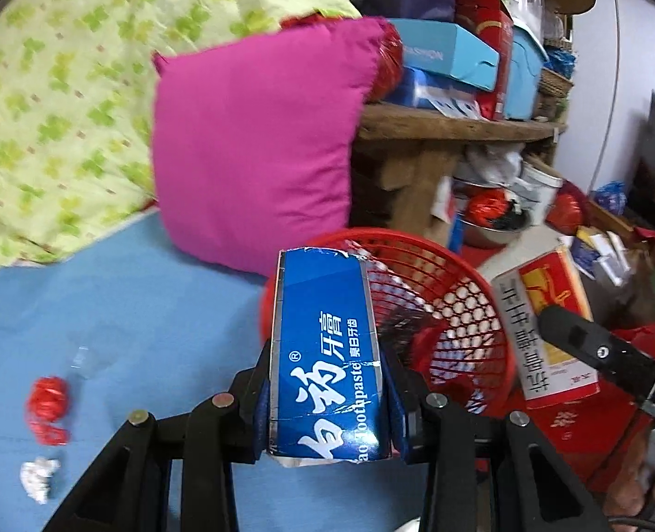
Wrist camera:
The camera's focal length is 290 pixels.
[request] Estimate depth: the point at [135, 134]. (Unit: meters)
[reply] roughly 0.674 m
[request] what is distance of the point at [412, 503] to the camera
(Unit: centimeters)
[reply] roughly 21.3 cm
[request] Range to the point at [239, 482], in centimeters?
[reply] roughly 22.0 cm
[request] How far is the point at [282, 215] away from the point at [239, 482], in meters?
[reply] roughly 0.304 m
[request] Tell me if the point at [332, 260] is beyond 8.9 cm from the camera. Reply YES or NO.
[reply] YES
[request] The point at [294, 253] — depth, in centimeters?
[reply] roughly 12.9 cm
